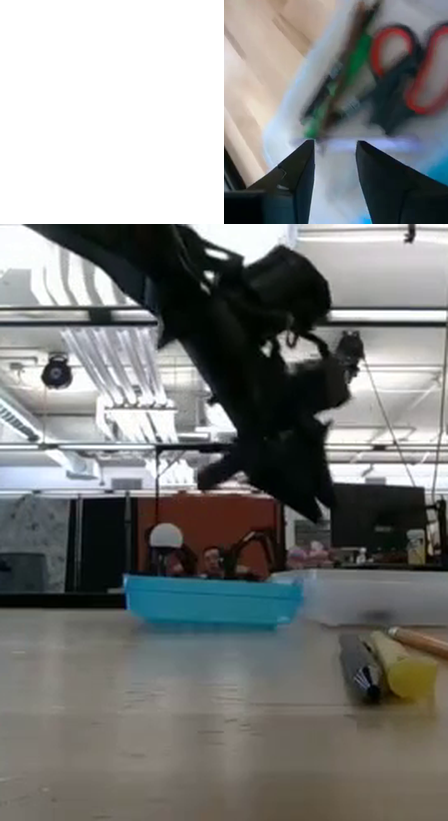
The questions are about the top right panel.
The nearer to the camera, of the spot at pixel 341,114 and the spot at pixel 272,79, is the spot at pixel 341,114.
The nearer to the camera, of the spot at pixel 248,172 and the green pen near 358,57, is the green pen near 358,57.
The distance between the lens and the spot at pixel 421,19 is 187 mm.
